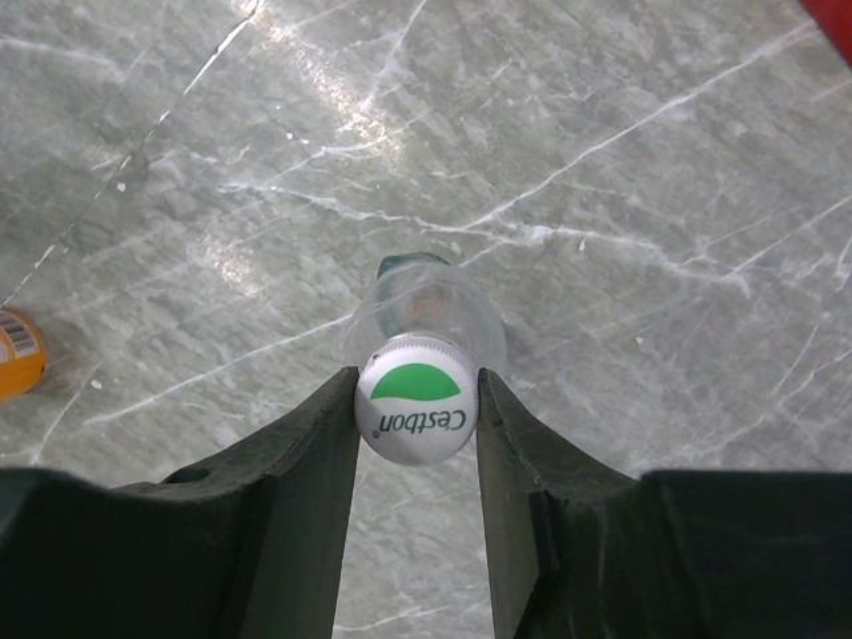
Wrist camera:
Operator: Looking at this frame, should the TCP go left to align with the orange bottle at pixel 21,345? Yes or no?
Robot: yes
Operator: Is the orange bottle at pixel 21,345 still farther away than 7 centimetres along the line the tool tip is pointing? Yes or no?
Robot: yes
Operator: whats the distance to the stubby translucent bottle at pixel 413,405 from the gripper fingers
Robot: That's about 15 millimetres.
